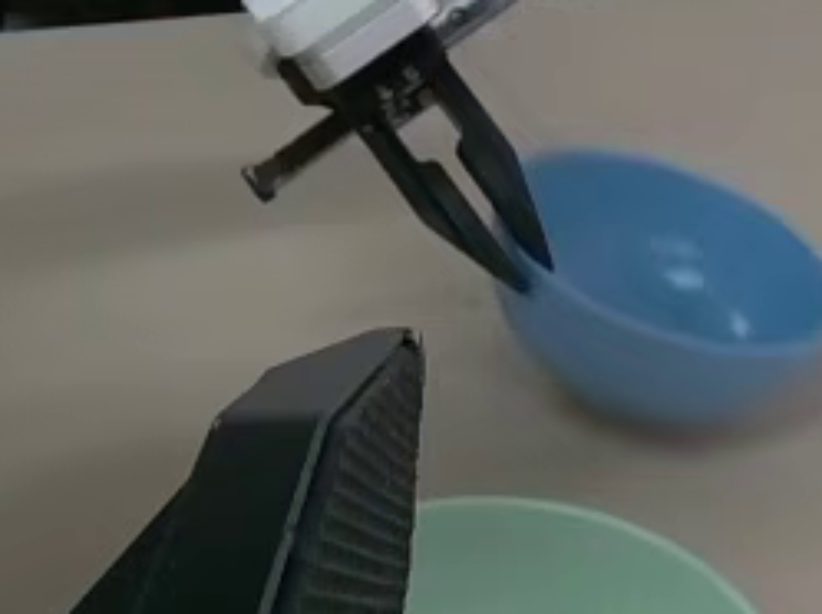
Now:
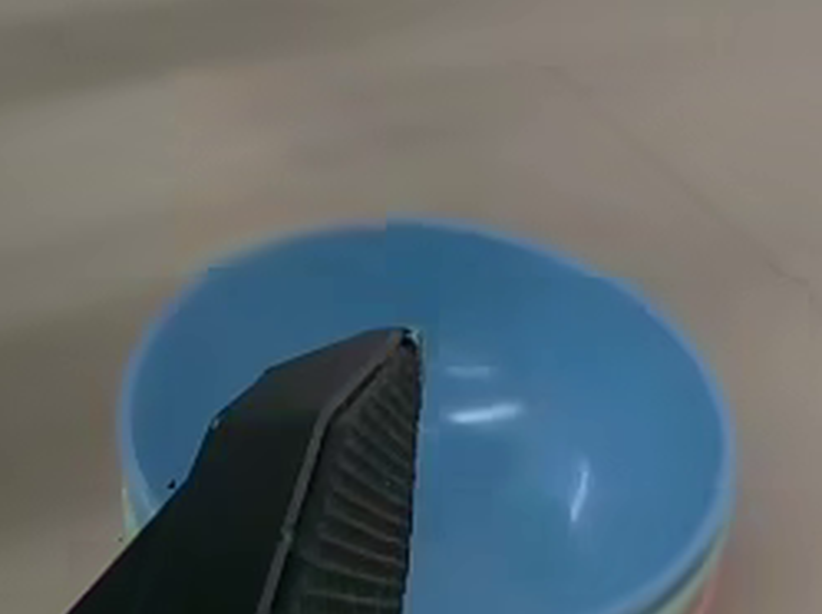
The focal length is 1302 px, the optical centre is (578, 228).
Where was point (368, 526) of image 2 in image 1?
on the gripper
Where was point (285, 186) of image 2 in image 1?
hidden
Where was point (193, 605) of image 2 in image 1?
on the gripper
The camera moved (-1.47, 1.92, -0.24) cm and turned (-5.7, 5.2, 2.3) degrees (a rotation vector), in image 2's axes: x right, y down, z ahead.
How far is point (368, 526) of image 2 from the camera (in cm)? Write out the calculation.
In image 1: it moves with the camera, so can't triangulate
Depth by eye ≈ 8.3 cm
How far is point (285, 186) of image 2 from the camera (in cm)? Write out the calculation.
In image 1: hidden, so can't triangulate
Depth by eye ≈ 47.6 cm
